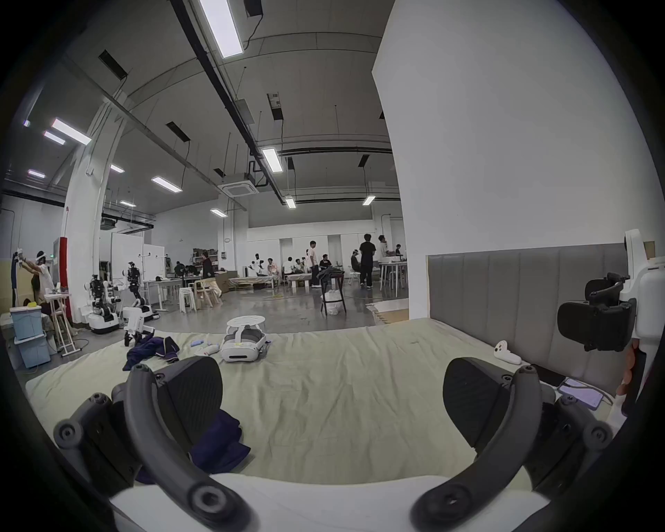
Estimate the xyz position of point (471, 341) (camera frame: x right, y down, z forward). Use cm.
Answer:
(59.1, 31.7, 66.3)

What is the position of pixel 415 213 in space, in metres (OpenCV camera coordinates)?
(0.612, -0.393, 1.338)

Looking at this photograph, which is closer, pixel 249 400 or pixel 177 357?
pixel 249 400

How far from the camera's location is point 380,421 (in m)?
0.356

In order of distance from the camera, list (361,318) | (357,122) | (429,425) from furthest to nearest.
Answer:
1. (357,122)
2. (361,318)
3. (429,425)

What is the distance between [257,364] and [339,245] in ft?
22.354

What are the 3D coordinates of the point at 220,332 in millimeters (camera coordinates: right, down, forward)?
(-1602, 938, 2412)

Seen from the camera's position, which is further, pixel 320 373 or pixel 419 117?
pixel 419 117

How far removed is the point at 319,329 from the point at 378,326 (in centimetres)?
163.0

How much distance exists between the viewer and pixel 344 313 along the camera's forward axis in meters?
3.229

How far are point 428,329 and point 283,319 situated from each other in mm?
2584

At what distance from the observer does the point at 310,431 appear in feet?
1.112

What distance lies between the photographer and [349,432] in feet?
1.087

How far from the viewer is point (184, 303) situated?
3476 mm

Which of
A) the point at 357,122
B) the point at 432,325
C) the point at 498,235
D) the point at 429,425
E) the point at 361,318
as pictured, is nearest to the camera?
the point at 429,425

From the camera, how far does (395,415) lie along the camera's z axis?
369mm

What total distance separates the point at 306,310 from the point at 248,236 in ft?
16.244

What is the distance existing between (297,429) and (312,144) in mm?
6095

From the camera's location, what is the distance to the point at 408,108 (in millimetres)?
1095

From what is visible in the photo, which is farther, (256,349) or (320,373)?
(256,349)

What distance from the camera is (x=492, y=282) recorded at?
0.591 m

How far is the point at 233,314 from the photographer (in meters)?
3.508

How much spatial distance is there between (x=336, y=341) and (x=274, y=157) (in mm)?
4528
